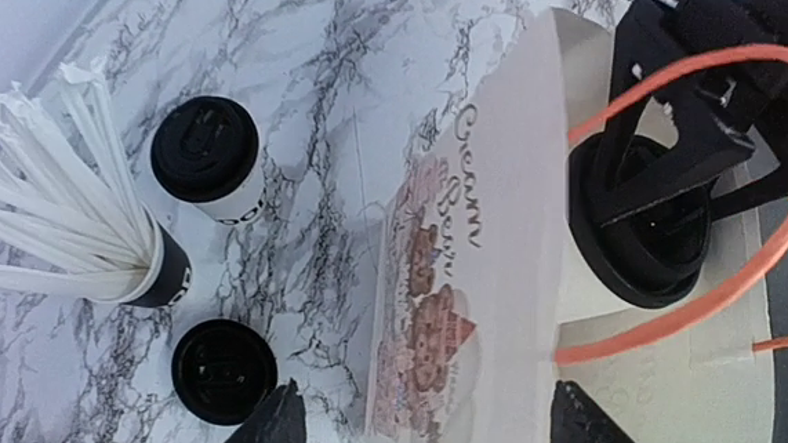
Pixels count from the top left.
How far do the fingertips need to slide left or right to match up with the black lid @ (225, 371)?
I'd say 16.8 centimetres to the left.

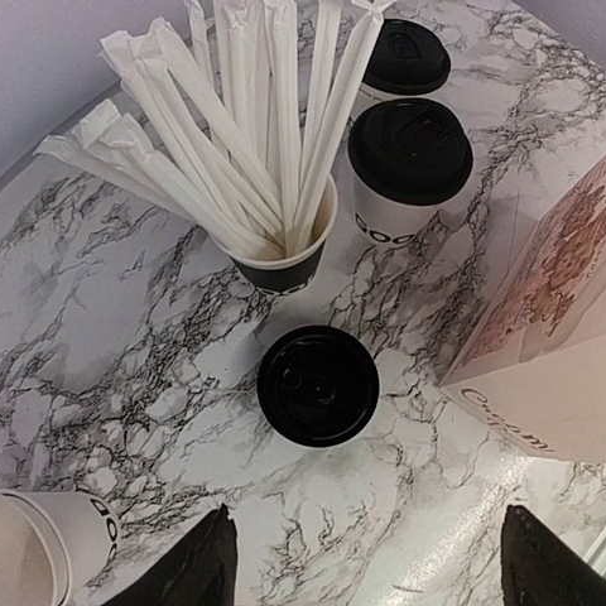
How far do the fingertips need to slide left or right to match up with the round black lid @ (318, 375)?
I'd say 3.6 centimetres to the left.

